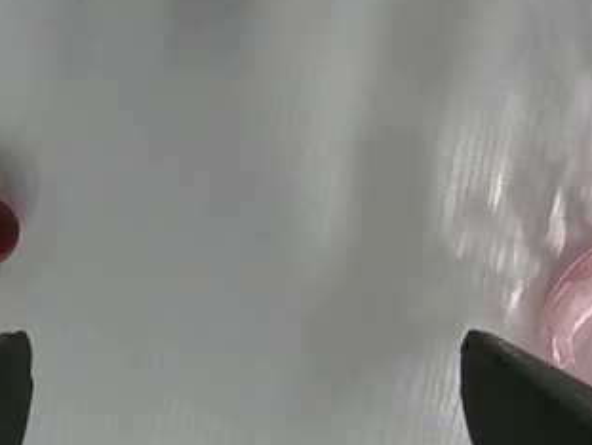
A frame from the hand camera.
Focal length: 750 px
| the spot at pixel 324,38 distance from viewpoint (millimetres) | 204 |
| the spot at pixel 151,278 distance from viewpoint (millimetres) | 215 |
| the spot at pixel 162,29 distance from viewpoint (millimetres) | 206 |
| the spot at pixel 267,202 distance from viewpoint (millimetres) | 210 |
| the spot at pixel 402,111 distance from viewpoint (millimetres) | 206 |
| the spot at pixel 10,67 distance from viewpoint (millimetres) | 209 |
